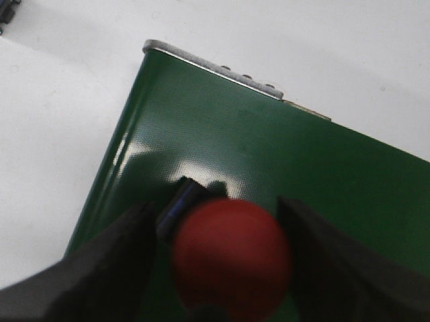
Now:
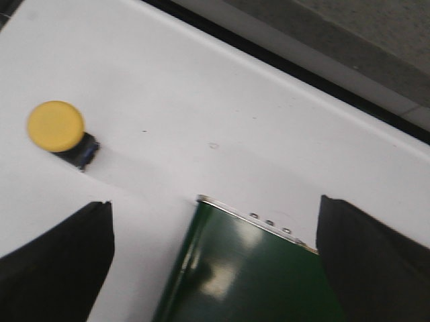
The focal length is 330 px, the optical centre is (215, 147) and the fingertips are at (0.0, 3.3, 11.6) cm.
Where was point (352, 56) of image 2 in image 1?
out of view
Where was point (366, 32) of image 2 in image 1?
out of view
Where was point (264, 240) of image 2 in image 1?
[236, 96]
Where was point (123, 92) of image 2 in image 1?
out of view
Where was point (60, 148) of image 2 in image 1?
out of view
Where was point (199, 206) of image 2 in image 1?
[147, 56]
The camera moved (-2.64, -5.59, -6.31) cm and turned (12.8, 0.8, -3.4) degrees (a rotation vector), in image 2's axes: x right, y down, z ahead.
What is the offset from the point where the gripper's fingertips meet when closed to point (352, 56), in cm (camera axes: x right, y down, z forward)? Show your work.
Match in image 1: out of view, so can't triangulate
Depth ≈ 31.3 cm
Right of the camera ≈ 12.8 cm
Down from the camera ≈ -8.5 cm
From the fingertips = (right, down, depth) − fingertips = (12.8, -8.5, 31.3) − (0.0, 3.3, 11.6) = (12.8, -11.8, 19.7) cm
Between the fingers? no
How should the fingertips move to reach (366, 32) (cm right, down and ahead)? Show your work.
Match in image 1: out of view, so can't triangulate
Depth ≈ 29.1 cm
Right of the camera ≈ 13.1 cm
Down from the camera ≈ -10.0 cm
From the fingertips = (right, down, depth) − fingertips = (13.1, -10.0, 29.1) − (0.0, 3.3, 11.6) = (13.1, -13.3, 17.5) cm
Between the fingers? no
